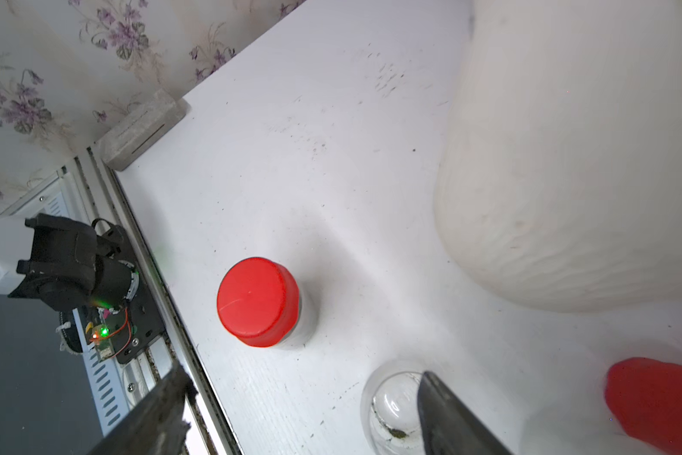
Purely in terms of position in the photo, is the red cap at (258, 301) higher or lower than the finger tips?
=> Higher.
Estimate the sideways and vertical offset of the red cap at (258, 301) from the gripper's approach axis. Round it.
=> Left: 3 cm / down: 8 cm.
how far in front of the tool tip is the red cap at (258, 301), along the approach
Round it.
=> Approx. 13 cm.
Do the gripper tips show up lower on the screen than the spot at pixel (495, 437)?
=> No.
